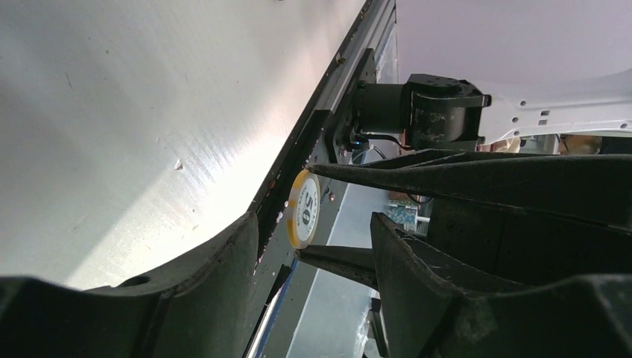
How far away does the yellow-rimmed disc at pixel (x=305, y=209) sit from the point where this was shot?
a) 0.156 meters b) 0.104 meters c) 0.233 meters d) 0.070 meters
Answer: a) 0.156 meters
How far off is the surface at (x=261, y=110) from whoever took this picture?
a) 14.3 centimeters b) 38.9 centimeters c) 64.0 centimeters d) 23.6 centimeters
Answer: d) 23.6 centimeters
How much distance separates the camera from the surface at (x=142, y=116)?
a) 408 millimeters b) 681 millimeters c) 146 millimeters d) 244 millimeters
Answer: c) 146 millimeters
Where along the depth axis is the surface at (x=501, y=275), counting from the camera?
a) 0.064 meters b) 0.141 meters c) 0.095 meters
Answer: b) 0.141 meters
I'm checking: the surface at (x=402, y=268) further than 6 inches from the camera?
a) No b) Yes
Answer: a) No
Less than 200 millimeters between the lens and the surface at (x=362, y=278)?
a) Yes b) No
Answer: a) Yes
